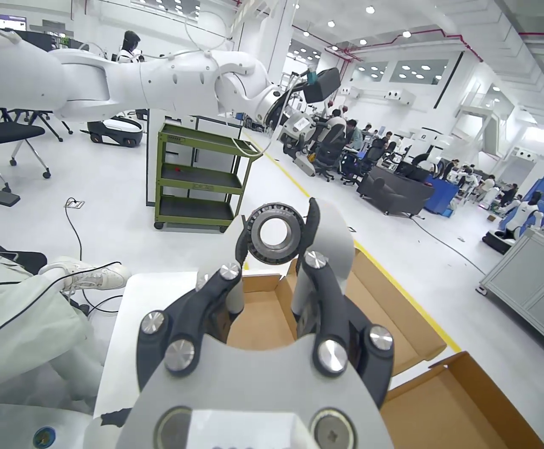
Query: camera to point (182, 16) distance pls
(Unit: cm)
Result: 480.5 cm
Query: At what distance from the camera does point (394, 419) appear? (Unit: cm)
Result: 30.6 cm
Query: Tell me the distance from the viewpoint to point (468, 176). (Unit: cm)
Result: 360.7 cm
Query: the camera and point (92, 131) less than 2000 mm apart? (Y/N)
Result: N
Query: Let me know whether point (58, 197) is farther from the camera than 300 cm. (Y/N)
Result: N
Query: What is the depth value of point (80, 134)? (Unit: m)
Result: 2.755 m
